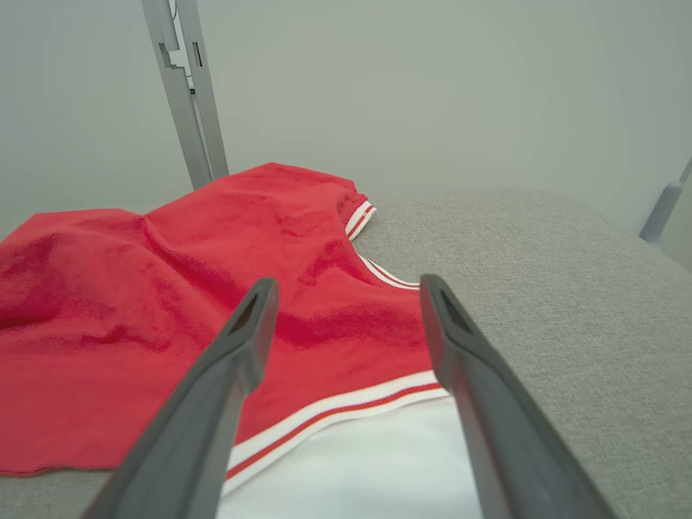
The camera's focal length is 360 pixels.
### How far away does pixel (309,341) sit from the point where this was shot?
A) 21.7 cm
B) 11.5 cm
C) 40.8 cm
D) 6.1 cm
A)

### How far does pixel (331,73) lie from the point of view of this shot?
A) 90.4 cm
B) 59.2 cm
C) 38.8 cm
B)

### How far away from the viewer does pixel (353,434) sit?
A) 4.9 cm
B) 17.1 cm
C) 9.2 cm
B)

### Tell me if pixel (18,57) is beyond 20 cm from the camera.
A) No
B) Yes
B)

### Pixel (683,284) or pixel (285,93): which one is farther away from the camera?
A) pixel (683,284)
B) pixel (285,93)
B)

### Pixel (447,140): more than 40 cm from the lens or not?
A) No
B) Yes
B)

